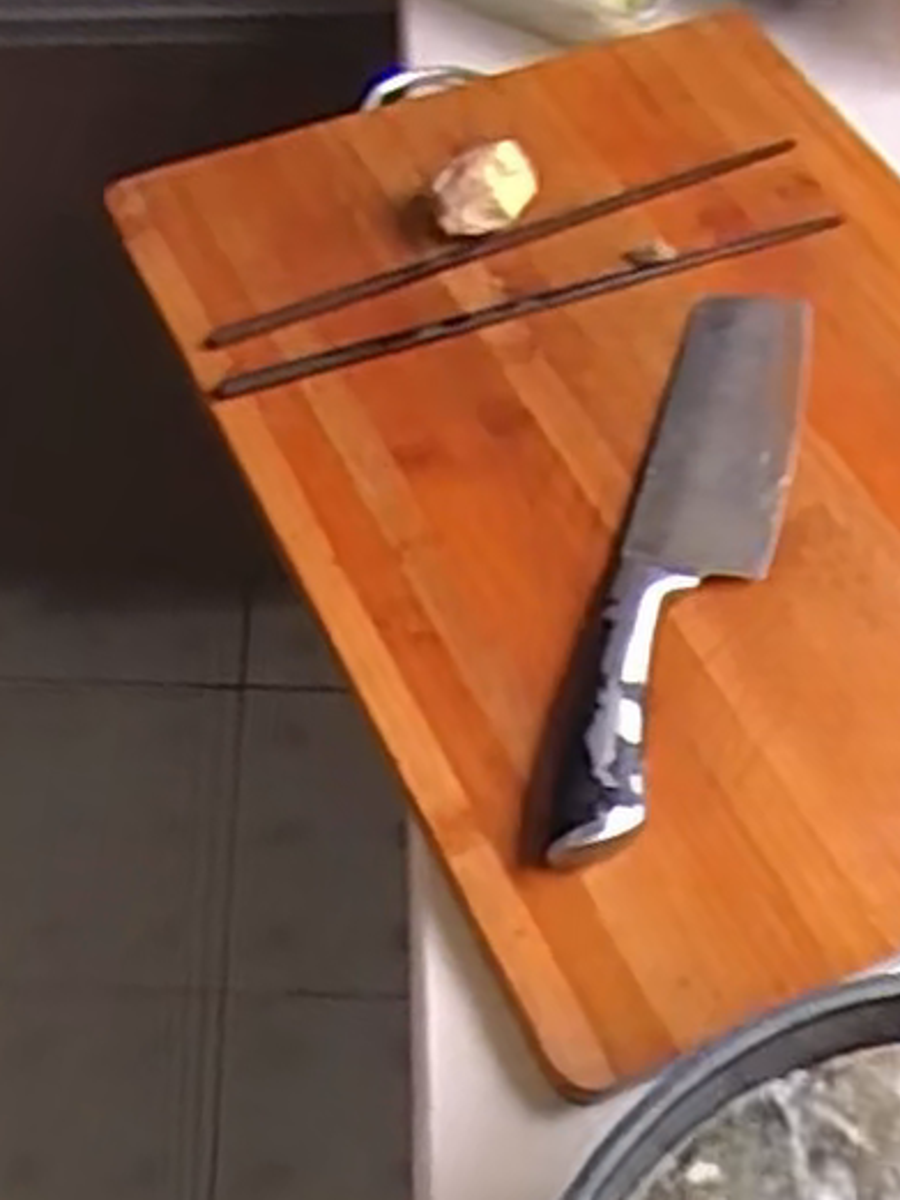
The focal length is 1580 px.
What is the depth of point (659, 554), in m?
0.60
